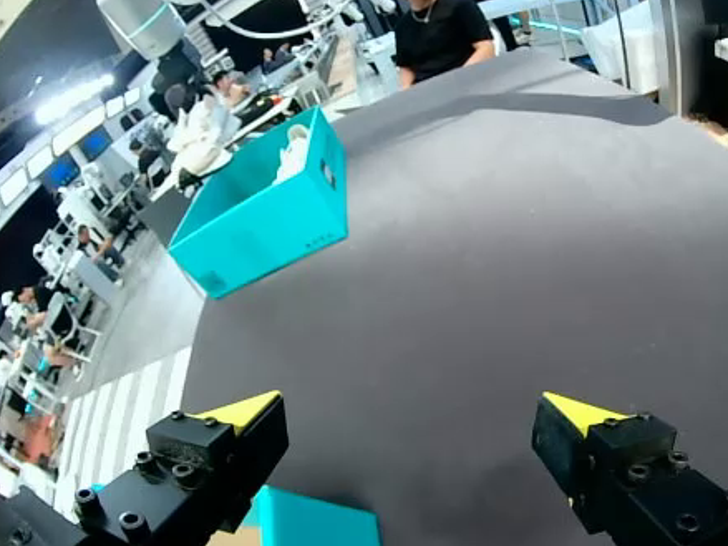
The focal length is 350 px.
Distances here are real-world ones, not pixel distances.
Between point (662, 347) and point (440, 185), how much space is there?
414mm

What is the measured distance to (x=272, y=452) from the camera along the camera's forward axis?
0.099m

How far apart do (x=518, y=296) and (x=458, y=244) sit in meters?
0.120

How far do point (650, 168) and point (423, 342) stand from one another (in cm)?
40.5

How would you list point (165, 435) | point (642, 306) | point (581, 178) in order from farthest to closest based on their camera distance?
point (581, 178), point (642, 306), point (165, 435)

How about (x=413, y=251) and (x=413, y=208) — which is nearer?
(x=413, y=251)

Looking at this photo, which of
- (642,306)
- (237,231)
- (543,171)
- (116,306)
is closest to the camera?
(642,306)

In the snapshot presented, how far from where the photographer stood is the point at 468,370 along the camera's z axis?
322 mm

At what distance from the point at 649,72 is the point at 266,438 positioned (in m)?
2.336

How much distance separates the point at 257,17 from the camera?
475.0 centimetres

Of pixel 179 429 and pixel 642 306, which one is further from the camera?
pixel 642 306

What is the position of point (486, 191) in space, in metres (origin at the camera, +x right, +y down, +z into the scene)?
(0.180, -0.121, 0.487)

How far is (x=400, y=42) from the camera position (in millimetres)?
1454

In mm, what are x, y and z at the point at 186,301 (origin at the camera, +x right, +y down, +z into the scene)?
(-1406, 223, 2513)

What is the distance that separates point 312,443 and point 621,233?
1.396ft

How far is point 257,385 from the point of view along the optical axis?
0.442 metres

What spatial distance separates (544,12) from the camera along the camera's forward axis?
3152 mm

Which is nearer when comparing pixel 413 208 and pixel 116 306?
pixel 413 208

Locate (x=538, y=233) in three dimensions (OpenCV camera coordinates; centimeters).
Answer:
(21.2, -4.9, 39.0)

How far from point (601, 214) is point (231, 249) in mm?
557

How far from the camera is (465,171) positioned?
0.544 meters

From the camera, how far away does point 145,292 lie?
3.138 m

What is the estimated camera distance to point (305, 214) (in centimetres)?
53.3
